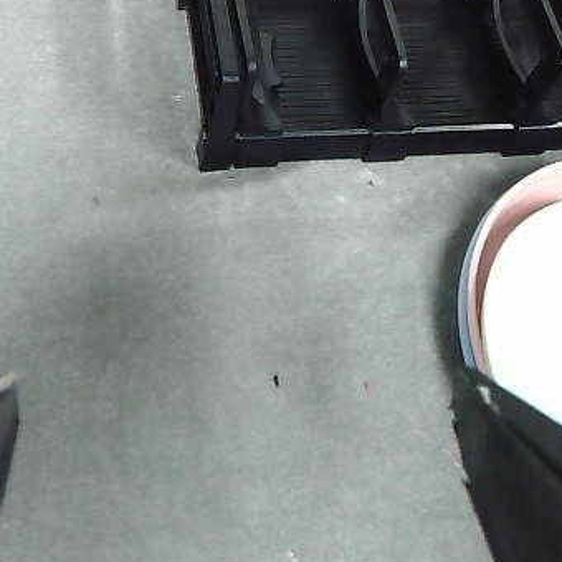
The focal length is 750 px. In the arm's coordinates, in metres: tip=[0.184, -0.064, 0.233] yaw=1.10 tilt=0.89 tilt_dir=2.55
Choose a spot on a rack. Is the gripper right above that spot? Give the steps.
Rack: at (354, 63)
Going straight down, the gripper lands at: (159, 548)
Error right in the picture ~ 0.096 m
Error up in the picture ~ 0.251 m
Picture right, in the arm's axes = (cos(yaw), sin(yaw)) = (cos(1.10), sin(1.10)) = (0.454, 0.891)
Picture up, in the arm's axes = (-sin(yaw), cos(yaw)) = (-0.891, 0.454)
Move = error right * picture right + error up * picture up = 0.096 * (0.454, 0.891) + 0.251 * (-0.891, 0.454) = (-0.180, 0.199) m
Goal = tip + move = (0.184, -0.064) + (-0.180, 0.199) = (0.004, 0.135) m
Length of the move = sqrt((-0.180)**2 + 0.199**2) = 0.268 m
Lined up (within 0.02 m)? 0.268 >= 0.02, so no
